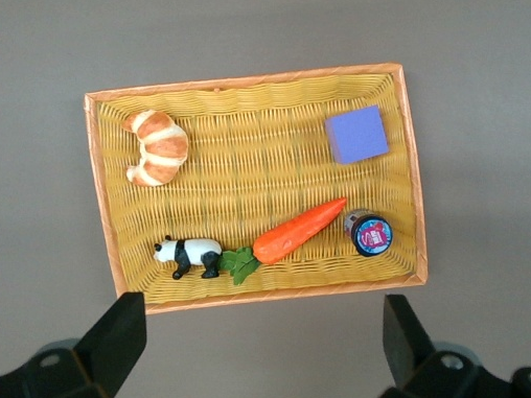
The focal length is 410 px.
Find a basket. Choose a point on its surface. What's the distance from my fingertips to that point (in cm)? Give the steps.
Where the fingertips would meet: at (264, 318), depth ≈ 16.4 cm
Basket: at (259, 166), depth ≈ 56.4 cm
Forward = object depth − fingertip depth = 56.4 − 16.4 = 40.0 cm
Right of the fingertips ≈ -3.1 cm
Down from the fingertips ≈ -6.0 cm
Distance = √(forward² + right² + down²) = √(40.0² + (-3.1)² + (-6.0)²) = 40.6 cm
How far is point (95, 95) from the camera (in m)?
0.497
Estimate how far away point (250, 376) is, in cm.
57.8
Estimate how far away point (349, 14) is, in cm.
56.1
